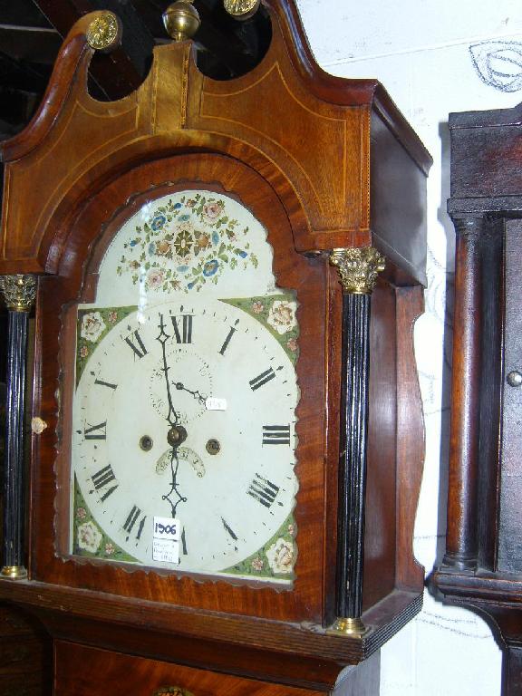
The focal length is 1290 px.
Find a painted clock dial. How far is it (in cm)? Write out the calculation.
Position in the image: (187, 397)
Edges: (187, 190), (187, 571)
Apparent span = 571 - 190 = 381 px
Real span ≈ 47.5 cm
Depth = focal length * real span / apparent span = 1290 * 47.5 / 381 = 160.8 cm
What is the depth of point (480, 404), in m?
1.493
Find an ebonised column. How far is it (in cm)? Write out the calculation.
Position in the image: (354, 429)
Edges: (349, 633), (357, 249)
Apparent span = sqrt((357 - 349)^2 + (633 - 249)^2) = 384 px
Real span ≈ 44.5 cm
Depth = focal length * real span / apparent span = 1290 * 44.5 / 384 = 149.5 cm
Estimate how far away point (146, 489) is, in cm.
162.1
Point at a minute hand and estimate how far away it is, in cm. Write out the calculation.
Position in the image: (165, 370)
Edges: (159, 314), (173, 426)
Apparent span = sqrt((173 - 159)^2 + (426 - 314)^2) = 113 px
Real span ≈ 14.2 cm
Depth = focal length * real span / apparent span = 1290 * 14.2 / 113 = 162.1 cm
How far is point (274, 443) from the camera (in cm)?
154.3
